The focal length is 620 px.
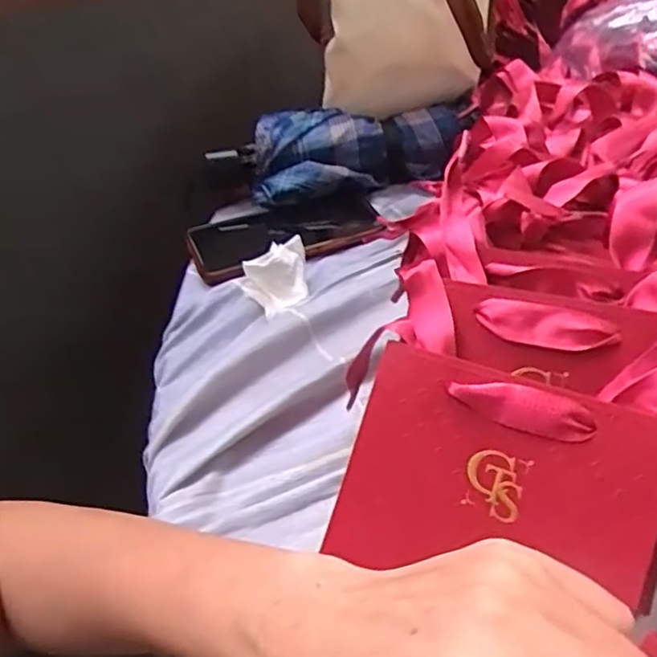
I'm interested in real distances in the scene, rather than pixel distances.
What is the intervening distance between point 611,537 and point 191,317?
1.009 ft

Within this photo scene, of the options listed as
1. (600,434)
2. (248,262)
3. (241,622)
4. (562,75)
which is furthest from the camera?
(562,75)

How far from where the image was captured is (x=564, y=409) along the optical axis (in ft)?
0.91

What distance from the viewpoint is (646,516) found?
0.878 ft

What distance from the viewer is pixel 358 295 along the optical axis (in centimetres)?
46.7

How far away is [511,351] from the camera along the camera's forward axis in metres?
0.30

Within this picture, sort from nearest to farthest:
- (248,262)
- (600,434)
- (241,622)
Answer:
(241,622), (600,434), (248,262)

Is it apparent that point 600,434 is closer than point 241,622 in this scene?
No

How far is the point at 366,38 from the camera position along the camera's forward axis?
543 millimetres

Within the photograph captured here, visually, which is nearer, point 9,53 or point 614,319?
point 614,319

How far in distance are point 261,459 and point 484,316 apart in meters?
0.16

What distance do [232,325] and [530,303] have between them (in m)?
0.23

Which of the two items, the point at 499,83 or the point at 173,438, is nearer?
the point at 173,438

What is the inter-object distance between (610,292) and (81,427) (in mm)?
950

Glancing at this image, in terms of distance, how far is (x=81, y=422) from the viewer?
1046 millimetres

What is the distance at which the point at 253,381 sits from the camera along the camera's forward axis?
1.358ft

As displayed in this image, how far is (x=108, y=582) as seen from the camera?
0.25 metres

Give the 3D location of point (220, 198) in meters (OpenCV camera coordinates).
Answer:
(-0.107, -0.129, 0.612)

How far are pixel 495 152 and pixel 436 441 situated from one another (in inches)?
8.37

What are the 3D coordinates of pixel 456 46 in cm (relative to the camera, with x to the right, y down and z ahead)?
(11.5, -25.2, 55.1)

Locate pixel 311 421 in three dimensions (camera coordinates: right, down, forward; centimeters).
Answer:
(-1.1, 5.8, 38.6)

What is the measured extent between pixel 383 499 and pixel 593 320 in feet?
0.43

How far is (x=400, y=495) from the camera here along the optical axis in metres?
0.30
